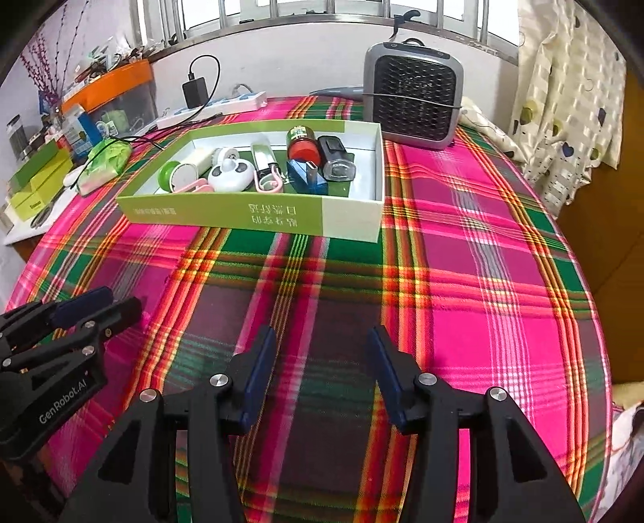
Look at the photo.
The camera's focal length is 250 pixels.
Q1. How far does the camera sit from the spot at pixel (450, 318)? No need to be exact. Use a full sentence.
A1. The spot at pixel (450, 318) appears at a camera distance of 13 centimeters.

Q2. Is the distance from the camera to the spot at pixel (440, 145) smaller than the distance from the camera to the spot at pixel (407, 277)? (yes/no)
A2. No.

Q3. What's the depth to the spot at pixel (393, 63)? No need to be exact. Use a full sentence.
A3. The distance between the lens and the spot at pixel (393, 63) is 19 centimeters.

Q4. Roughly how far is the spot at pixel (144, 111) from the spot at pixel (440, 145) in the actual scene? No need to be exact. Use a full sentence.
A4. Between the spot at pixel (144, 111) and the spot at pixel (440, 145), the distance is 76 centimeters.

Q5. For the log: distance between the spot at pixel (407, 277) and the spot at pixel (393, 63)? No need to be exact. Use a full sentence.
A5. Measured point to point, the spot at pixel (407, 277) and the spot at pixel (393, 63) are 23 centimeters apart.

